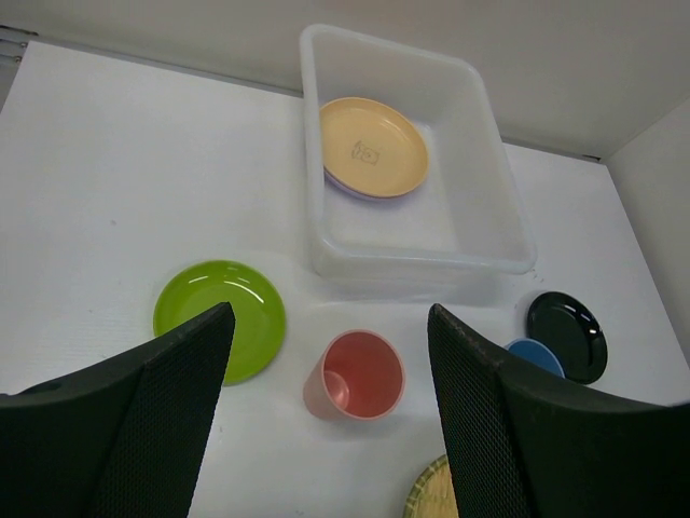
Rotate the picture 270 degrees clockwise. Does the coral-red cup at [356, 382] end up above or below the blue cup at [530, 350]? Return JSON.

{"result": "below"}

Along the image's horizontal, which way should someone push the blue cup at [530, 350] to move it toward the coral-red cup at [356, 382], right or left? Return JSON.

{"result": "left"}

